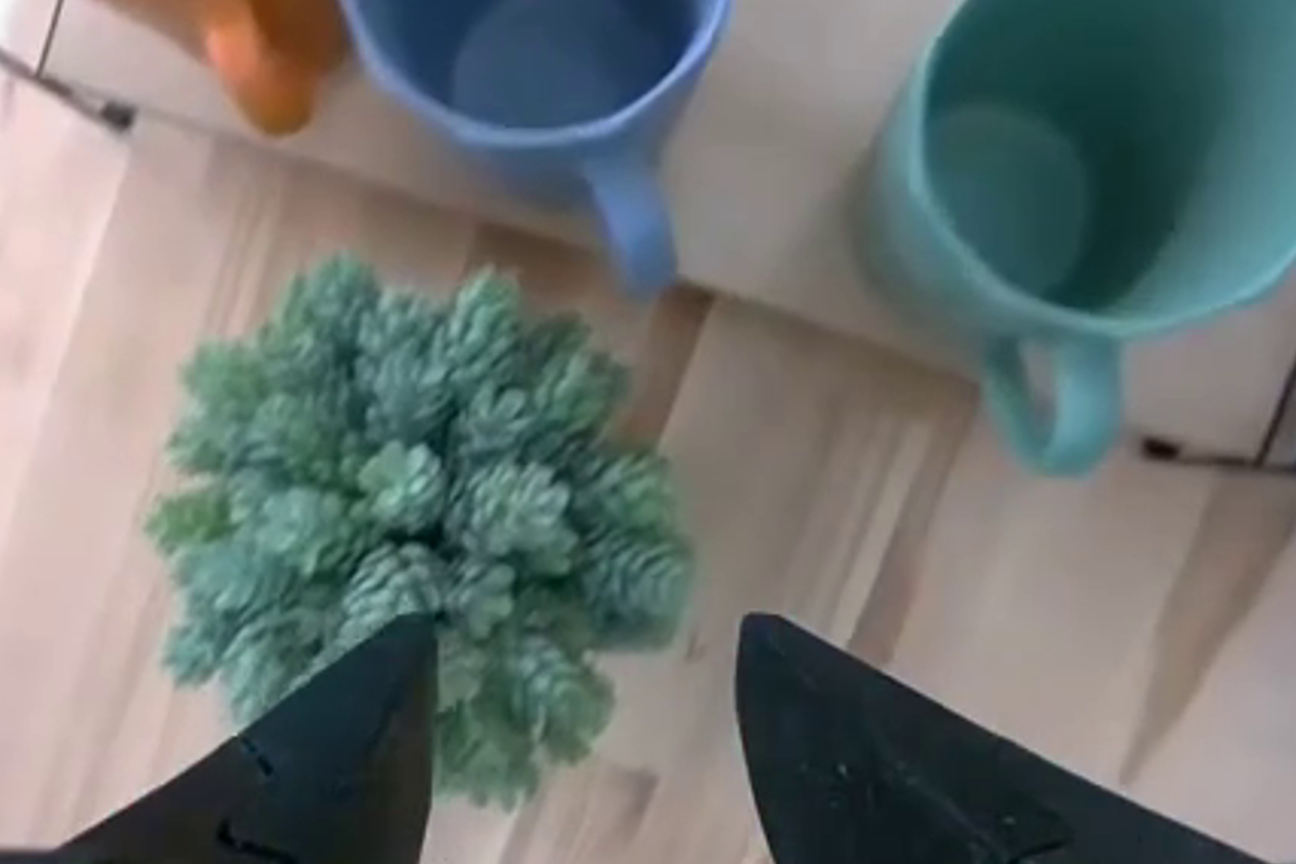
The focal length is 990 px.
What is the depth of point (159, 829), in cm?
6.2
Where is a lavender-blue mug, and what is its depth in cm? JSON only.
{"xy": [536, 44], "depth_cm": 30.1}
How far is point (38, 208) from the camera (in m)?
0.372
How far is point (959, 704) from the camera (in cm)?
34.6
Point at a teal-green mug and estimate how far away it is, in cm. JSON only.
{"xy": [1114, 144], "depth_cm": 26.5}
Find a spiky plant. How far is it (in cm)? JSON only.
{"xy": [415, 527], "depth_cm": 23.1}
